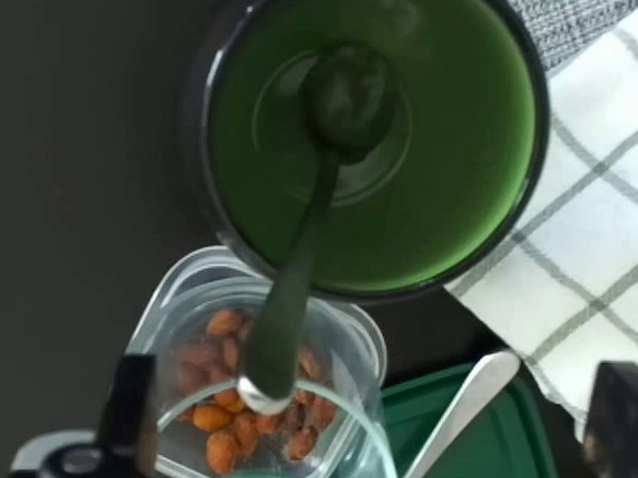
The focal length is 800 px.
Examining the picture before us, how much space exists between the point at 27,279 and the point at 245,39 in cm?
16.3

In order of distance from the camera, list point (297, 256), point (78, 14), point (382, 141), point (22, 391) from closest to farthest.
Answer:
point (297, 256), point (382, 141), point (78, 14), point (22, 391)

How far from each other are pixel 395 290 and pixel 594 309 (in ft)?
0.36

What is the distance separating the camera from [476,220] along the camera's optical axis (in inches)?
8.75

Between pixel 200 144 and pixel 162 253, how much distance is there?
4.79 inches

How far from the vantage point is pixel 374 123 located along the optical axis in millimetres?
279

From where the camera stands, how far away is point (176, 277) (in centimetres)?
31.8

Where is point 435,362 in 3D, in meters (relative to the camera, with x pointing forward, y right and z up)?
(0.336, 0.047, -0.051)

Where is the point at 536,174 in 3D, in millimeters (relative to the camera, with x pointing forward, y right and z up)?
(214, 54, 16)

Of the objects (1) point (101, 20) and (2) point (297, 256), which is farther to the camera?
(1) point (101, 20)

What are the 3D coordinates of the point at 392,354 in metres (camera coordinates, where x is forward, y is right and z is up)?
(0.333, 0.029, -0.048)

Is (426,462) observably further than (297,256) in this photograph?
Yes

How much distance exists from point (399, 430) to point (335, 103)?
0.14m

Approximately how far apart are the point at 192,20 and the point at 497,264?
0.476 ft

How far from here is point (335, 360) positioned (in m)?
0.30

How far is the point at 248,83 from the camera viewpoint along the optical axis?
0.21 metres

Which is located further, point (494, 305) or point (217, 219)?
point (494, 305)

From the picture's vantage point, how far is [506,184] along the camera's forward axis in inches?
8.65

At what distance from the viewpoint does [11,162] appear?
30.5 cm

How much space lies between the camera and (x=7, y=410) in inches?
12.65

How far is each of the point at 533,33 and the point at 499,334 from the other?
4.46 inches

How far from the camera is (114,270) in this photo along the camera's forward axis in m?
0.32

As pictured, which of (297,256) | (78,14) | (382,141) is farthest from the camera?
(78,14)
